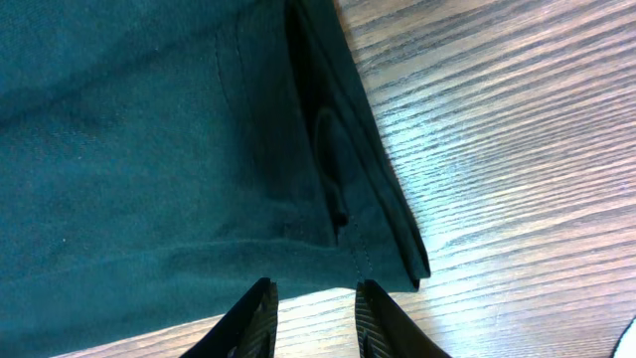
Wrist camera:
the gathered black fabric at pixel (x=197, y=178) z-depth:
128mm
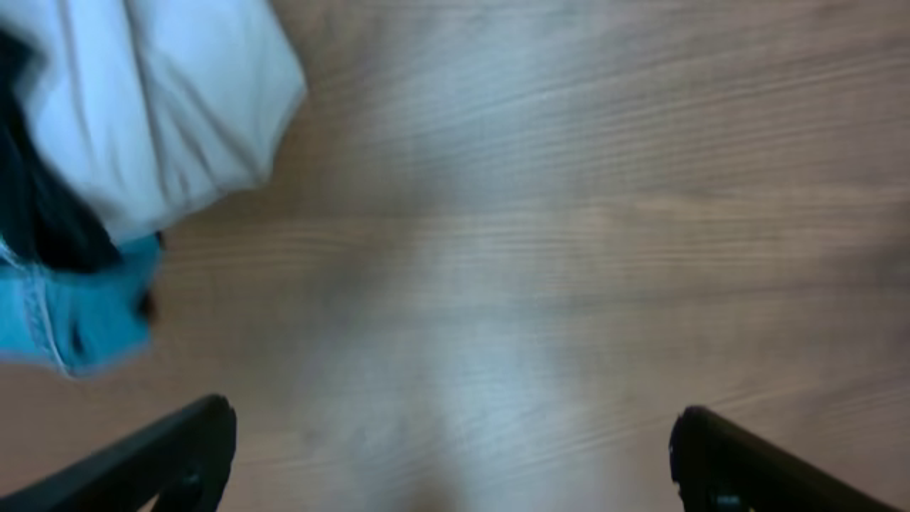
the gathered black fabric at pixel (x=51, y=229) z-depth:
209mm
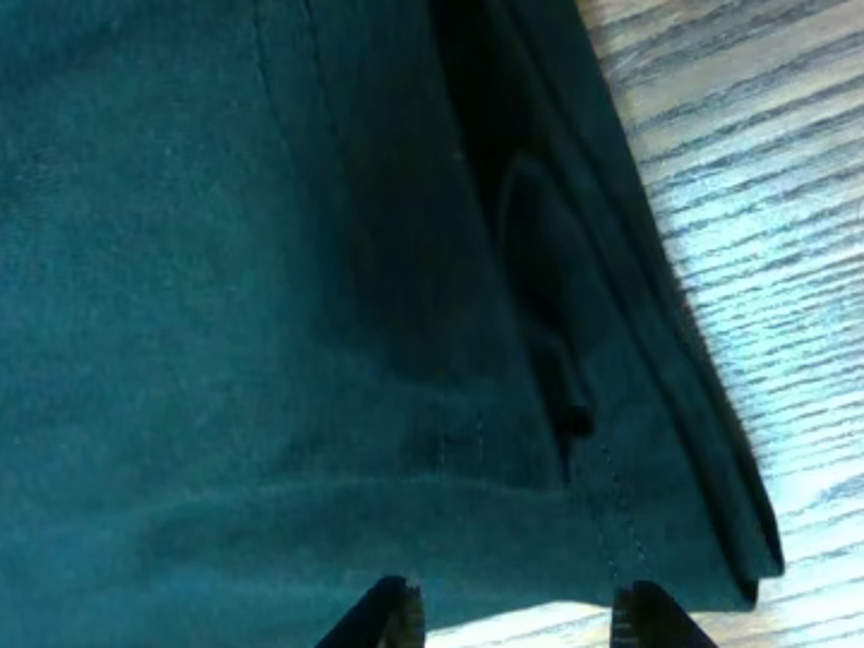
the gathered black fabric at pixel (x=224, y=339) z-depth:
128mm
